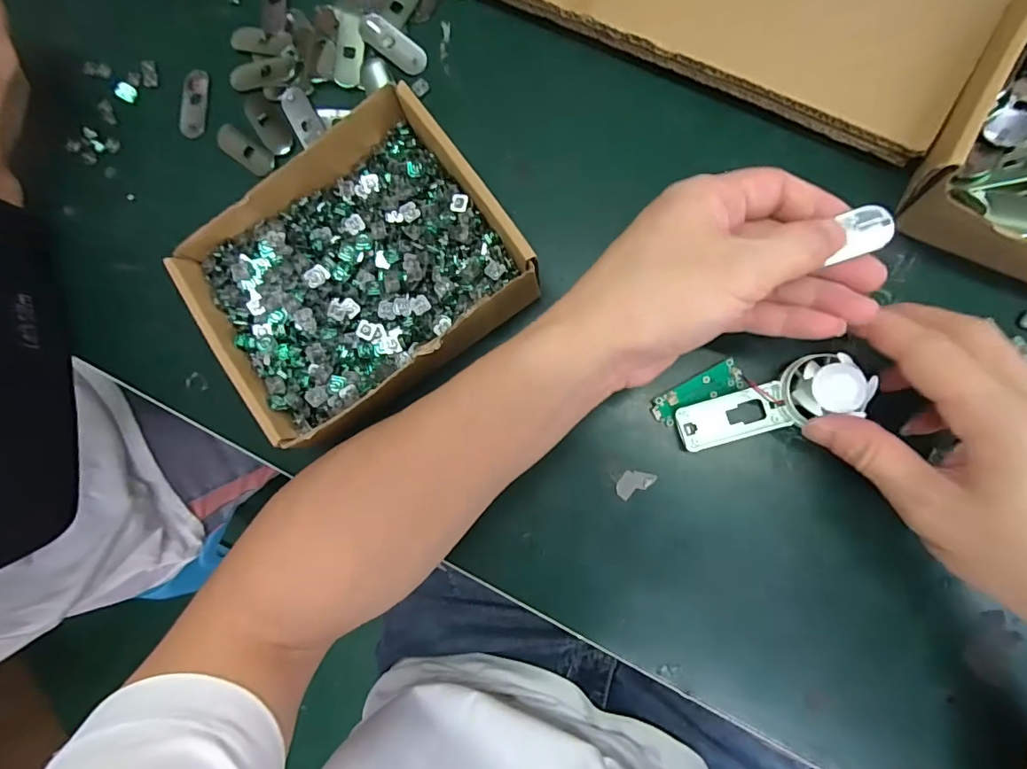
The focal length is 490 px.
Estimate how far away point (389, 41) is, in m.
0.322
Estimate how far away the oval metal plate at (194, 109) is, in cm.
34.3
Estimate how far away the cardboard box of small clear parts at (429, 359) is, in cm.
28.5
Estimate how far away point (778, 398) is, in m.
0.249
